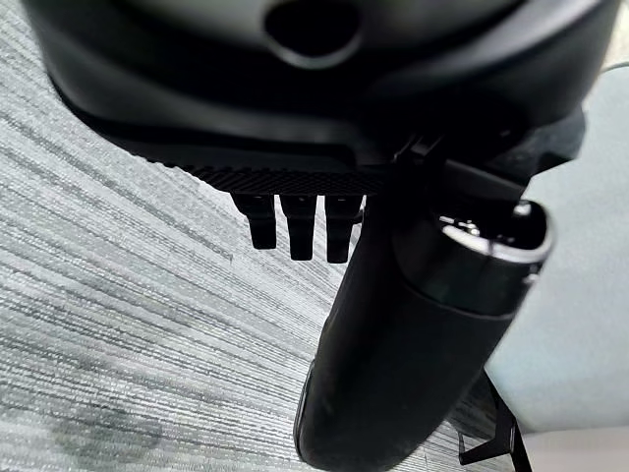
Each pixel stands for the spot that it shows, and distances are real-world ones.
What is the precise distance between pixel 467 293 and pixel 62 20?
66mm

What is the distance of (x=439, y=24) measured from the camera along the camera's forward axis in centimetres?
4.1

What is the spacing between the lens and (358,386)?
2.43 inches

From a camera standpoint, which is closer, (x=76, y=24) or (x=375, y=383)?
(x=76, y=24)

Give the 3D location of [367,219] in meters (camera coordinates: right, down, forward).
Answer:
(0.009, -0.006, 0.067)

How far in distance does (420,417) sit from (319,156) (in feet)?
0.193

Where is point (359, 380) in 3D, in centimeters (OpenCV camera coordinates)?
(0.6, 2.7, 6.1)

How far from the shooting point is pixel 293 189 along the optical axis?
0.076 metres

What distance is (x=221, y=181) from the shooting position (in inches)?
2.90

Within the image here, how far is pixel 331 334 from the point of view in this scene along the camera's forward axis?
0.212 ft

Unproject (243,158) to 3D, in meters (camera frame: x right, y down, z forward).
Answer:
(-0.017, -0.018, 0.060)

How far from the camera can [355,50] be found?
4.4 centimetres

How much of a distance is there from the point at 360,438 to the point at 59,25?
9.2 centimetres

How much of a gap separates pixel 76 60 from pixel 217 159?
2.5 cm

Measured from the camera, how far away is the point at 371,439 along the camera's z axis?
7.2 cm

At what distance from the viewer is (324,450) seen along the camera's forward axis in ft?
0.263

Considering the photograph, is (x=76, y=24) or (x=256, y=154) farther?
(x=256, y=154)

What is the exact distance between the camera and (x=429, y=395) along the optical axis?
0.196ft

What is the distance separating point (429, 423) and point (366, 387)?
0.066 ft
